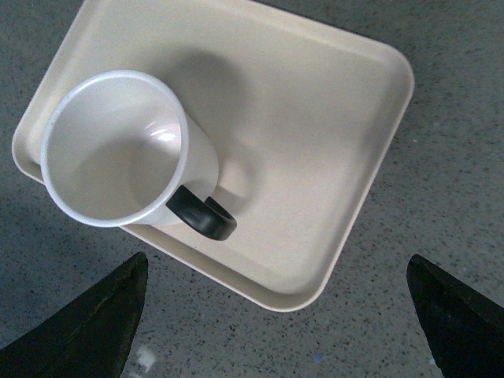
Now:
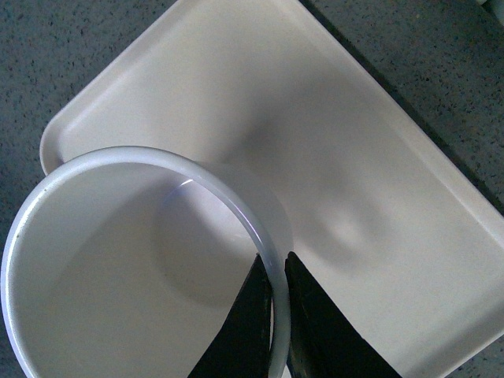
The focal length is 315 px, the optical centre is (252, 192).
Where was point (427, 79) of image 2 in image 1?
out of view
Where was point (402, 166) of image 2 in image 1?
[284, 45]
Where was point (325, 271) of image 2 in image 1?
[262, 144]
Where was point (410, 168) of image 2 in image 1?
[290, 44]
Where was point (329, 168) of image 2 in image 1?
[233, 71]
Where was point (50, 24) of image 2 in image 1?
out of view
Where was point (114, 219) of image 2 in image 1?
[65, 125]
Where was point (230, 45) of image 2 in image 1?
[128, 23]
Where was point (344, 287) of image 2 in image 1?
[282, 149]
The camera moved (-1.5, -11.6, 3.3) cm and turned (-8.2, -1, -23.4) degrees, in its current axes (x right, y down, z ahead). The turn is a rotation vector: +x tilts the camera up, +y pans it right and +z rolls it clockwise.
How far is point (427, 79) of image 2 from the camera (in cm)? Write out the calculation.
In image 1: out of view, so can't triangulate
Depth ≈ 20.3 cm
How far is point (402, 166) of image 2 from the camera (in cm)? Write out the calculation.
In image 1: (284, 45)
Lens distortion: small
Corrected for the turn = (284, 45) rotated by (8.2, 1, 23.4) degrees = (362, 15)
Shift in y = 15 - 166 = -151 px
Pixels from centre = 15 - 192 = -177 px
Depth = (focal length * move down - pixels from centre * move ahead) / shift = (315 * (-11.6) - (-177) * 3.3) / (-151) = (-3654 - (-584.1)) / (-151) = -3069.9 / (-151) = 20.3 cm
